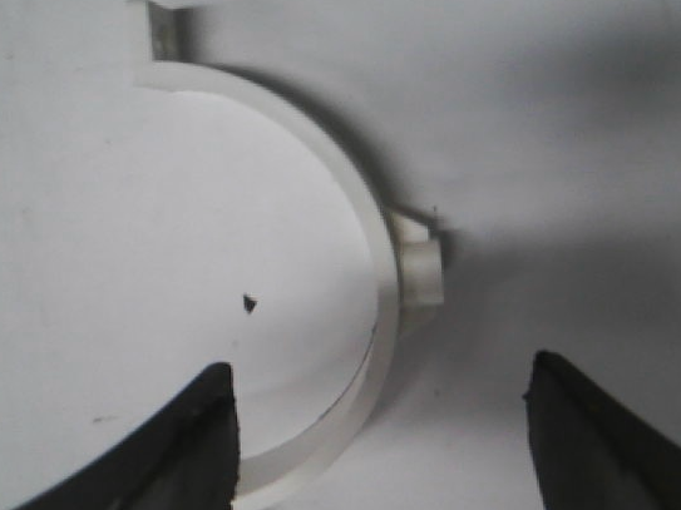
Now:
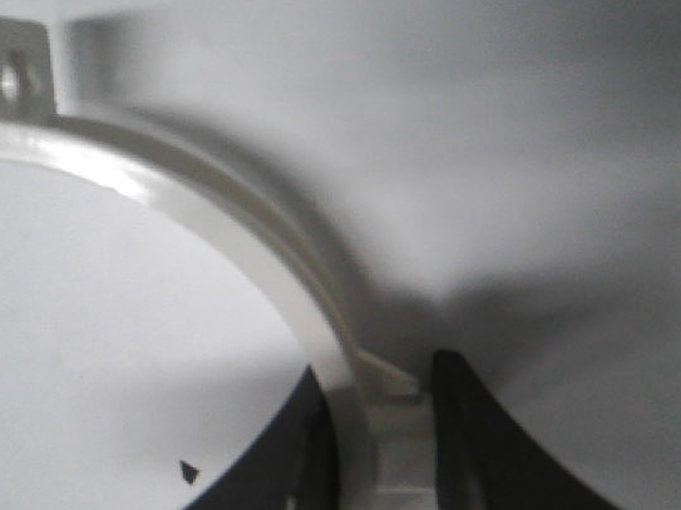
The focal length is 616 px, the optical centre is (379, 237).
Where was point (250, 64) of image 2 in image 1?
[302, 11]
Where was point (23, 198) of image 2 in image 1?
[141, 108]
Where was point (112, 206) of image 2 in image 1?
[204, 112]
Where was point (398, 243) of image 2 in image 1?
[403, 136]
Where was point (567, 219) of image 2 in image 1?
[520, 117]
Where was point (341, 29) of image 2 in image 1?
out of view
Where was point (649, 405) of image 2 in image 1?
[581, 251]
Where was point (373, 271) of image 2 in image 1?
[386, 156]
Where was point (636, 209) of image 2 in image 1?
[566, 109]
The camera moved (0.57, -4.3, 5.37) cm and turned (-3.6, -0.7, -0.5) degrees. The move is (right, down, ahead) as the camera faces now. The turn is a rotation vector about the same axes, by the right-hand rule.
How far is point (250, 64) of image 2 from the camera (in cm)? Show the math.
Match in image 1: (302, 11)
Lens distortion: small
Without the rotation = (302, 11) rotated by (3.6, 0.7, 0.5) degrees = (310, -34)
Parallax in y = -34 - 64 = -98 px
Pixels from centre = -34 - 237 = -271 px
Depth = (focal length * move down - pixels from centre * move ahead) / parallax = (616 * (-4.3) - (-271) * 5.37) / (-98) = (-2648.8 - (-1455.27)) / (-98) = -1193.53 / (-98) = 12.2 cm
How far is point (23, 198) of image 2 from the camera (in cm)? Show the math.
Match in image 1: (141, 108)
Lens distortion: small
Without the rotation = (141, 108) rotated by (3.6, 0.7, 0.5) degrees = (147, 66)
Parallax in y = 66 - 198 = -132 px
Pixels from centre = 66 - 237 = -171 px
Depth = (focal length * move down - pixels from centre * move ahead) / parallax = (616 * (-4.3) - (-171) * 5.37) / (-132) = (-2648.8 - (-918.27)) / (-132) = -1730.53 / (-132) = 13.1 cm
